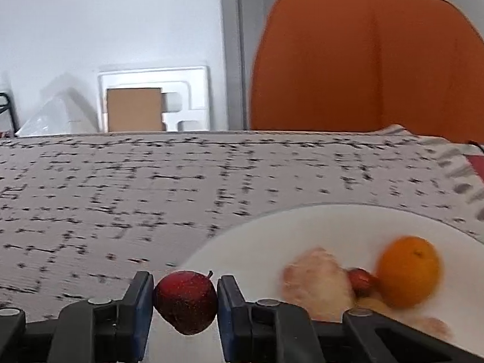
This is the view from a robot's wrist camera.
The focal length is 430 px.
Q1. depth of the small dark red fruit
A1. 5 inches

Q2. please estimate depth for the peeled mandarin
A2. 8 inches

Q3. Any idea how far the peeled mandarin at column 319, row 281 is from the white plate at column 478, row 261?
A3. 4 inches

